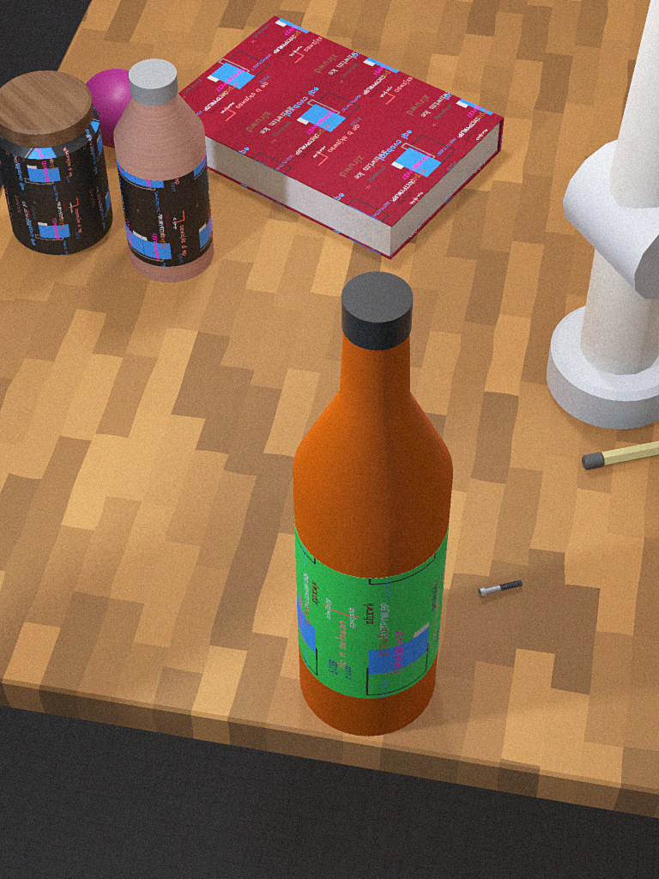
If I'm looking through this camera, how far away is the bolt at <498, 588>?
37 inches
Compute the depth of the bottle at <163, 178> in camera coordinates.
41 inches
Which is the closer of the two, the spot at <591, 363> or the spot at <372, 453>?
the spot at <372, 453>
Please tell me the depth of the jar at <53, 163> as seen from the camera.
42 inches
